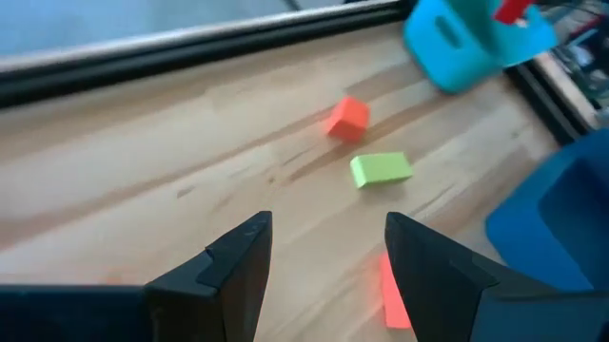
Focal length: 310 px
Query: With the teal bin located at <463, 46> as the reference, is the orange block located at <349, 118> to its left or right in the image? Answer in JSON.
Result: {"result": "left"}
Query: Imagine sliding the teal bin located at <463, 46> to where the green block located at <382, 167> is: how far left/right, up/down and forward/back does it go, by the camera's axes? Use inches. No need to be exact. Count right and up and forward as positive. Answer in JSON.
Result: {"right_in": -4, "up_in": -6, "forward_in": -2}
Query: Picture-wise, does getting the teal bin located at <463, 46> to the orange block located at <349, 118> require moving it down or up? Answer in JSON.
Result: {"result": "down"}
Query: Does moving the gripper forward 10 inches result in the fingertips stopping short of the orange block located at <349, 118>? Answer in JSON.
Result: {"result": false}
